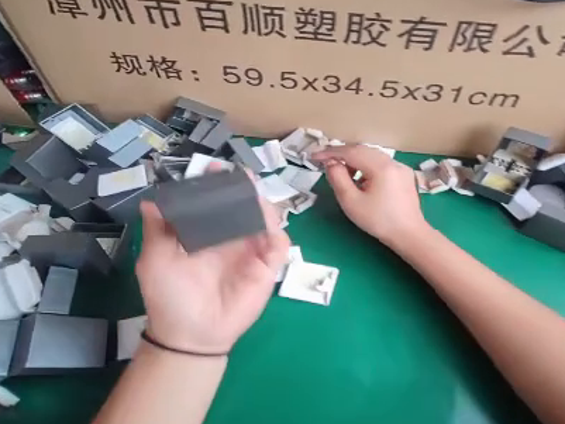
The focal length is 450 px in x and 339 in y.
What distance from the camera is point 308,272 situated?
1.237 ft

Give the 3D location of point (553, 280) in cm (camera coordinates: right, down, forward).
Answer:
(25.2, 8.5, 39.4)

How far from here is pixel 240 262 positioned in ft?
0.986

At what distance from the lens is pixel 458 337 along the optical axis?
33.1cm

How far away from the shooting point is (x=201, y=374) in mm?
277

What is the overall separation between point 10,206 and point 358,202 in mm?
320

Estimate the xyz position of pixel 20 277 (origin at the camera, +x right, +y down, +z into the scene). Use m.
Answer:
(-0.175, 0.058, 0.331)

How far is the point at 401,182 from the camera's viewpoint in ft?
1.157

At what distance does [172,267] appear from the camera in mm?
278

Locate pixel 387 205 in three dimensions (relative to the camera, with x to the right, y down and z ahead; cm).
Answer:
(8.4, -0.7, 35.0)

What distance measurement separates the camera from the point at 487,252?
0.432 m

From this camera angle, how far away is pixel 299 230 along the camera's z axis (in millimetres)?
427

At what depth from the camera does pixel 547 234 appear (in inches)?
15.67
